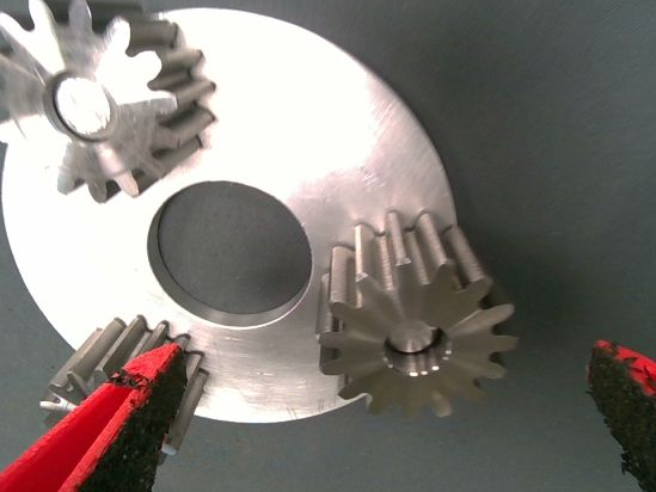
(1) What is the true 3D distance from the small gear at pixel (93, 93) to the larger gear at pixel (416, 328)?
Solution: ~9.1 centimetres.
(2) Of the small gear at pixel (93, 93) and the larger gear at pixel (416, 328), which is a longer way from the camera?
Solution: The larger gear.
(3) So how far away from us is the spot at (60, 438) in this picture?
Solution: ~7.0 centimetres.
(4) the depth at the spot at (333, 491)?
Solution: ~19.4 centimetres.
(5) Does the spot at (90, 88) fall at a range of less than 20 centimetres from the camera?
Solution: Yes.
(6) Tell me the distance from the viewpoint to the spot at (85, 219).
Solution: ~14.1 centimetres.
